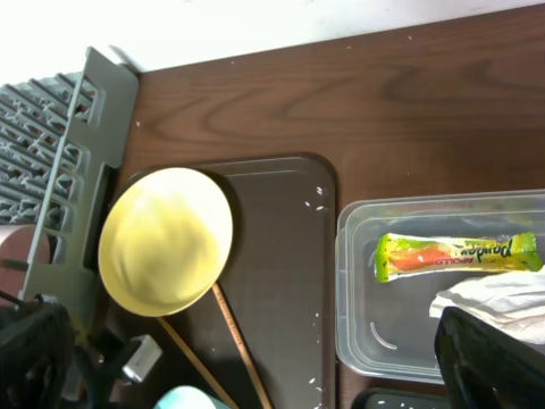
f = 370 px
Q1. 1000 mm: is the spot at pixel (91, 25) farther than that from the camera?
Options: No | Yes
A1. No

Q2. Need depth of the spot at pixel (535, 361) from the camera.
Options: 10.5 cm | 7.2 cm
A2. 7.2 cm

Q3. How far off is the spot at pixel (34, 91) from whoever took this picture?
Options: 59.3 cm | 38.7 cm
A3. 59.3 cm

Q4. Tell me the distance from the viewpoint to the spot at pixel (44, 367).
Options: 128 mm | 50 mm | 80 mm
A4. 80 mm

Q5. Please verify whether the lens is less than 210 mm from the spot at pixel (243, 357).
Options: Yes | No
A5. No

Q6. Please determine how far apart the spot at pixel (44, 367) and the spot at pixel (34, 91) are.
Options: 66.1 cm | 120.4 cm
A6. 66.1 cm

